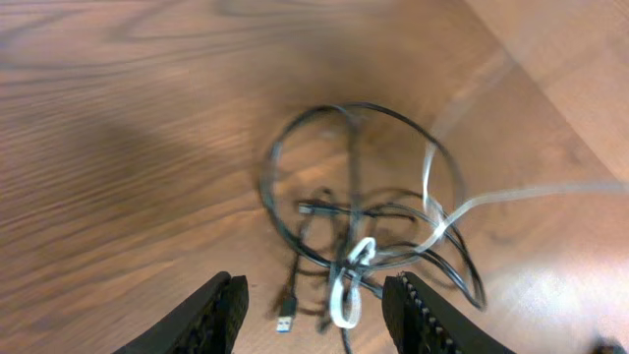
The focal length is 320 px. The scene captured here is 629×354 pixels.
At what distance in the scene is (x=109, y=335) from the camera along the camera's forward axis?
0.235 m

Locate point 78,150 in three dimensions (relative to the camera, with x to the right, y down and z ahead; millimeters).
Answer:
(-210, -23, 278)

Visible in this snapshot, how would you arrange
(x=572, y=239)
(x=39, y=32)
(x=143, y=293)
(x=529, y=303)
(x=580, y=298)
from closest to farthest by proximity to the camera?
1. (x=143, y=293)
2. (x=39, y=32)
3. (x=529, y=303)
4. (x=580, y=298)
5. (x=572, y=239)

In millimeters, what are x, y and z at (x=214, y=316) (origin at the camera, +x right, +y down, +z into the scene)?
(-26, 35, 80)

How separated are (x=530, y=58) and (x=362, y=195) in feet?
1.777

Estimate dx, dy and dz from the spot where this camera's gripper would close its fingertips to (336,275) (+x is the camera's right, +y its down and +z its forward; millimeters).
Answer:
(21, 66, 228)

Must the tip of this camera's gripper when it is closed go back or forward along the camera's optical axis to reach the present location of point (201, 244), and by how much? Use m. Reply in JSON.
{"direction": "forward", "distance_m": 0.192}

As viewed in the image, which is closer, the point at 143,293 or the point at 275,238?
the point at 143,293

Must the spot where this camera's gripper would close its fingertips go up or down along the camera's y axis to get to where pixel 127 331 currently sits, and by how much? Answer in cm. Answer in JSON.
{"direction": "down", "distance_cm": 8.4}

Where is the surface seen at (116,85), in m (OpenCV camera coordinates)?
(-0.200, -0.092, 0.316)

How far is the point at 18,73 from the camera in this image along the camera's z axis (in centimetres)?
28.5

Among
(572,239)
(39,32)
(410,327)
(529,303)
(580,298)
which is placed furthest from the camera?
(572,239)

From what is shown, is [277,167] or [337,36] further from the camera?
[337,36]

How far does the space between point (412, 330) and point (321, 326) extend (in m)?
0.238

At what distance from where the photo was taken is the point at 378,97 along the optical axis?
458 millimetres

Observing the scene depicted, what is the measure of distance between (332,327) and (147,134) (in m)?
0.257

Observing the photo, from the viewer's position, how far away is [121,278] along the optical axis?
25.3 centimetres

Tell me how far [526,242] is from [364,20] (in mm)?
422

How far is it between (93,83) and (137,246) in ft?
0.554

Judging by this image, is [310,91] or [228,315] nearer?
[228,315]

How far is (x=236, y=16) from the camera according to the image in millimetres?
415

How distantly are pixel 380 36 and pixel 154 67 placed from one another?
1.147ft

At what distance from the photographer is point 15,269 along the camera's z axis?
0.755 feet

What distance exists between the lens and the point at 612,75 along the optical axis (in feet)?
1.863

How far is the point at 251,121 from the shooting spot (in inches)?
14.14

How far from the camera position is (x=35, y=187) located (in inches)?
10.05

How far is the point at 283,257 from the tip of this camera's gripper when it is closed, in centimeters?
22.3
